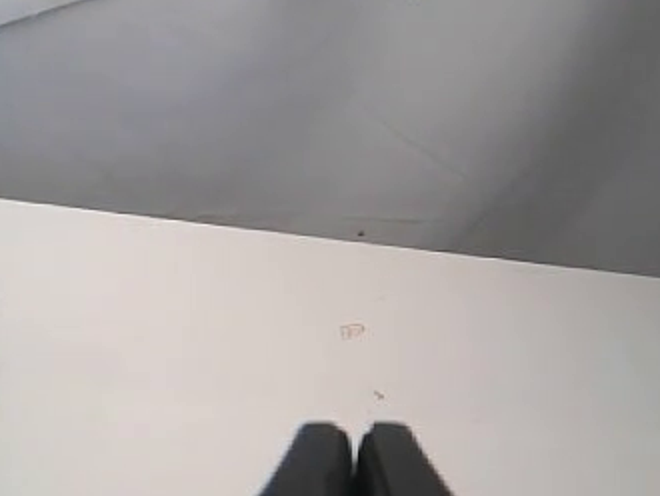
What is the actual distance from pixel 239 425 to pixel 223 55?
0.536 m

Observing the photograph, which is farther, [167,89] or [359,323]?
[167,89]

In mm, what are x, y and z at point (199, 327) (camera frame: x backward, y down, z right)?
(-576, 46, -77)

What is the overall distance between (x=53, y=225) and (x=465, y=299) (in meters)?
0.284

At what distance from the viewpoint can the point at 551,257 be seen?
104.2 centimetres

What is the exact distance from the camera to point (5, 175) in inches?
39.18

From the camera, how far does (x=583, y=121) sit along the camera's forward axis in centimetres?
98.1

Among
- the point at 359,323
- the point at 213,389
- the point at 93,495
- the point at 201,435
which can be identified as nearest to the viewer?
the point at 93,495

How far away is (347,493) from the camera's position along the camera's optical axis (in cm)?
9.7

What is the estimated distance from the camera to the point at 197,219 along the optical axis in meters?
1.017

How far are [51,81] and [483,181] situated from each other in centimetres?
43.5

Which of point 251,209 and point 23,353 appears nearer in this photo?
point 23,353

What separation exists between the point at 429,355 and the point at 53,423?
220mm

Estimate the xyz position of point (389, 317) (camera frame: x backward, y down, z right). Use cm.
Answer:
(-61.8, 4.3, 3.7)

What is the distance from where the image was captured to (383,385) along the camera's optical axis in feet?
1.781

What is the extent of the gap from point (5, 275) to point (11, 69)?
1.341 ft

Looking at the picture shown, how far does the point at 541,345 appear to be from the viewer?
2.006 feet

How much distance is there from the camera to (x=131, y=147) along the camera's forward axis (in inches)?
38.73

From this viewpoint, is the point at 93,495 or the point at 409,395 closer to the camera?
the point at 93,495

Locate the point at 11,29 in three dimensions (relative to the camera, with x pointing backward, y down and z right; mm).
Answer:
(-934, -204, -298)

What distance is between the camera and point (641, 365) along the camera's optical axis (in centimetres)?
60.4

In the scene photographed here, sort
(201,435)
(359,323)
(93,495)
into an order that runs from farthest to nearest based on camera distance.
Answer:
(359,323), (201,435), (93,495)

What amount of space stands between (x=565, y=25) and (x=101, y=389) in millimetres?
624
